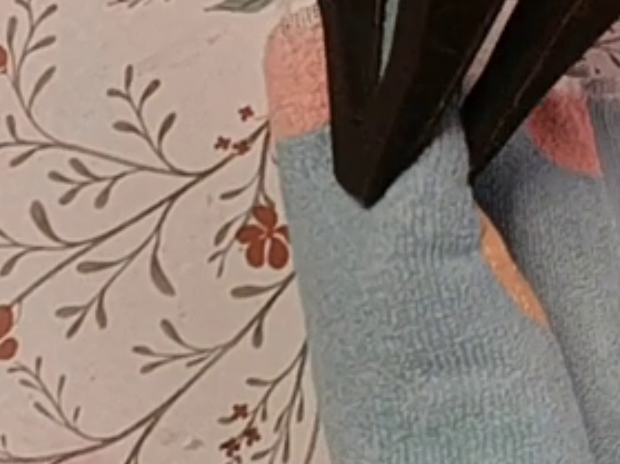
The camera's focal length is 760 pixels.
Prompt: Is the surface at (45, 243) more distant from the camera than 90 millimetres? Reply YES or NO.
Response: YES

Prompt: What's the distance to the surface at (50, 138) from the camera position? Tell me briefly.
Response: 187 millimetres or so.

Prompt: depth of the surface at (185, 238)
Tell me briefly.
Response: Maybe 183 millimetres.

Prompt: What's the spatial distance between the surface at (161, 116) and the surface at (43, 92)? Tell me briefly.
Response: approx 33 millimetres

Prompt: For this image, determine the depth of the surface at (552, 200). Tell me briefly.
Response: The surface at (552, 200) sits about 179 millimetres away.

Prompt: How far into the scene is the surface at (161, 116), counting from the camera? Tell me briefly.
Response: The camera is 192 millimetres from the surface at (161, 116).

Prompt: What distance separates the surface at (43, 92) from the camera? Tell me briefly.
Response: The camera is 190 millimetres from the surface at (43, 92).

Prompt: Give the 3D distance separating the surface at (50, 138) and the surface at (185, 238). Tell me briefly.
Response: 45 millimetres

